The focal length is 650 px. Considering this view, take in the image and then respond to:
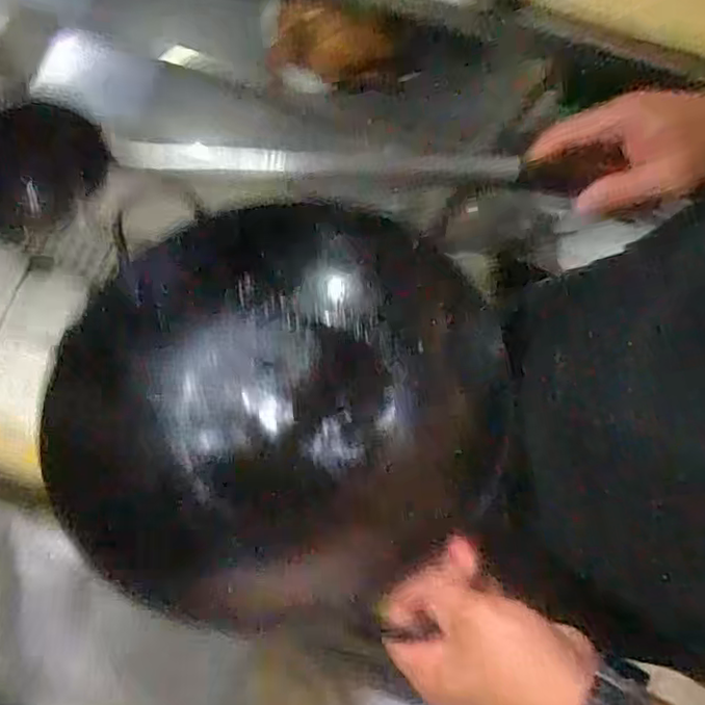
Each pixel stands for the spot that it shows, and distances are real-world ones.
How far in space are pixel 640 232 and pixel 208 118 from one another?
851 mm

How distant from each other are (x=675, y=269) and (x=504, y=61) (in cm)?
26.1

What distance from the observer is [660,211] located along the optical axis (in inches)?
18.61

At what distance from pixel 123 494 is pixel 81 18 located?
894 millimetres

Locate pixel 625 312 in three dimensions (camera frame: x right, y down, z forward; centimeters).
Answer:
(20.3, -3.2, 51.3)

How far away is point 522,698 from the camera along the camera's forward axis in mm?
377

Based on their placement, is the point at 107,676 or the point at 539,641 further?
the point at 107,676

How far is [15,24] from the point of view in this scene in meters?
1.03

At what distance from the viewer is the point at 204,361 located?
624 millimetres

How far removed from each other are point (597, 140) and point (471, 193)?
9.1cm

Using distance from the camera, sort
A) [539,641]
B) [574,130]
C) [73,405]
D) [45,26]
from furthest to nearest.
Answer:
[45,26] > [73,405] > [574,130] > [539,641]

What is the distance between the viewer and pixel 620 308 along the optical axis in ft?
1.69

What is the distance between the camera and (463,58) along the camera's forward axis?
612 millimetres

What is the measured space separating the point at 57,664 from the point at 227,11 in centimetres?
89.5

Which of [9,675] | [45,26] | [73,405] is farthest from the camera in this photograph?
[45,26]

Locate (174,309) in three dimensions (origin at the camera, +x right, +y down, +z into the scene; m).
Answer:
(-0.176, -0.043, 0.629)

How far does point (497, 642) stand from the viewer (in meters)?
0.39

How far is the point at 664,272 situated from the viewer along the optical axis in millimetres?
495

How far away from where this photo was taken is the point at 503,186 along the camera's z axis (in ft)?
1.60

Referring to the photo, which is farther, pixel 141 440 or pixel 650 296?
pixel 141 440

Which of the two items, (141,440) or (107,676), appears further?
(107,676)

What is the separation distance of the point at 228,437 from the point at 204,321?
0.385ft

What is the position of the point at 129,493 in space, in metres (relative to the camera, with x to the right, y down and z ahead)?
(-0.189, 0.117, 0.546)
